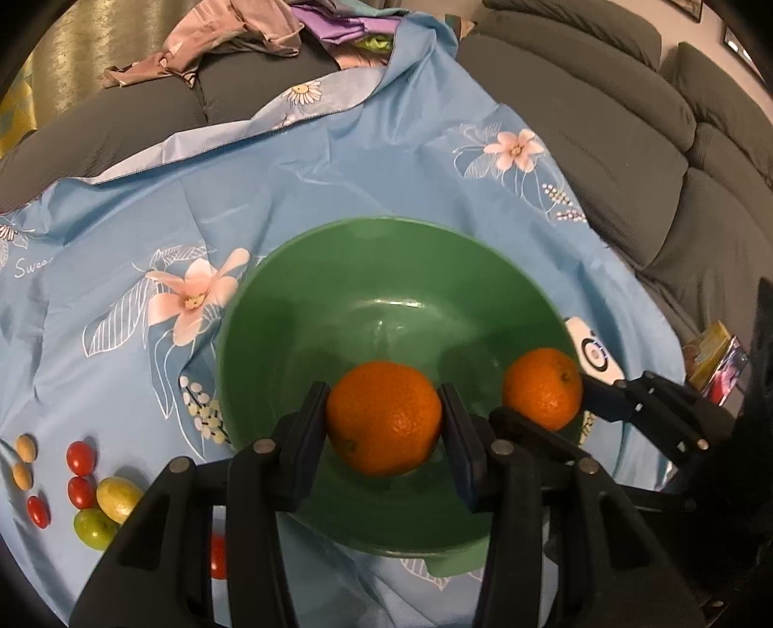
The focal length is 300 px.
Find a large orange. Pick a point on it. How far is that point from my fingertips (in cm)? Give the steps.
Where the fingertips would meet: at (386, 393), depth ≈ 13.1 cm
Large orange: at (385, 410), depth ≈ 9.4 cm
Ahead = object depth - fingertip depth = 9.4 - 13.1 = -3.7 cm
Right of the fingertips ≈ 0.0 cm
Down from the fingertips ≈ -0.4 cm
Distance = sqrt(ahead^2 + right^2 + down^2) = sqrt((-3.7)^2 + 0.0^2 + (-0.4)^2) = 3.7 cm
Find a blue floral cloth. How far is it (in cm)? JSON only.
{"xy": [159, 286], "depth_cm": 19.0}
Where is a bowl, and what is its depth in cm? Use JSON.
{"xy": [350, 293], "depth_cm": 22.7}
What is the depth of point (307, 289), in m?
0.20
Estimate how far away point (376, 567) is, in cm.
13.1
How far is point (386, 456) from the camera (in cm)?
9.1
